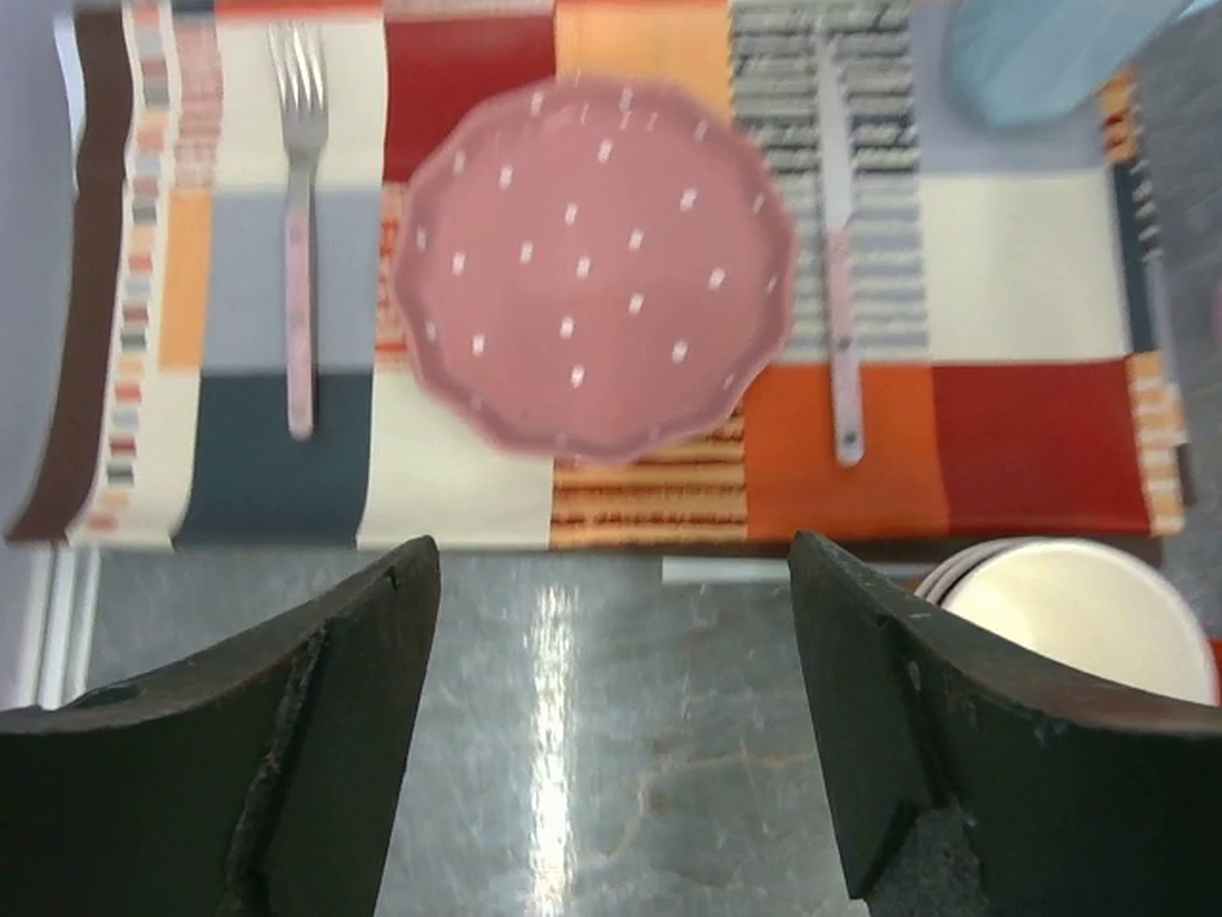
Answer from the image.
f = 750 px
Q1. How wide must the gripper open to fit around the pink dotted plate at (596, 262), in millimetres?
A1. About 191 mm.

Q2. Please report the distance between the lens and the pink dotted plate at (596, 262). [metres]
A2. About 0.371 m.

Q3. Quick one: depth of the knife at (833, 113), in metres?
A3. About 0.384 m.

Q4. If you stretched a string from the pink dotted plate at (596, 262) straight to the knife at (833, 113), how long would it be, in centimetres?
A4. About 14.7 cm.

